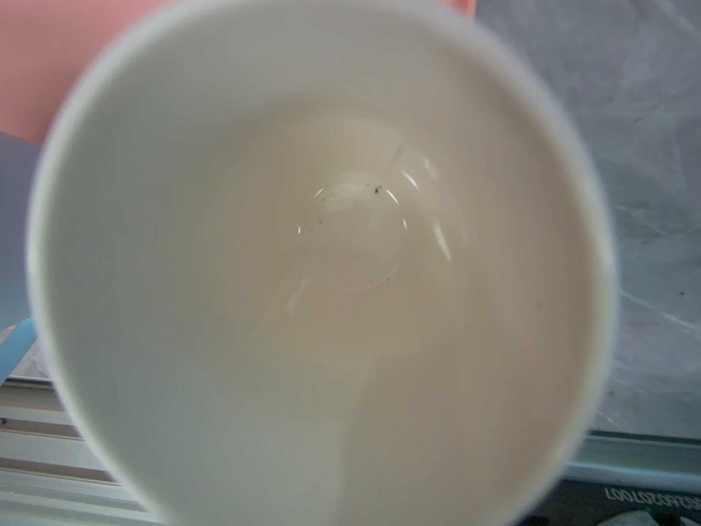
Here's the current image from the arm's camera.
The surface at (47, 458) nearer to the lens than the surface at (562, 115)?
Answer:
no
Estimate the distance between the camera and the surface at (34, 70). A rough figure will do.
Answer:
Roughly 5 in.
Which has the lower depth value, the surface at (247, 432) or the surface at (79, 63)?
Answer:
The surface at (247, 432) is in front.
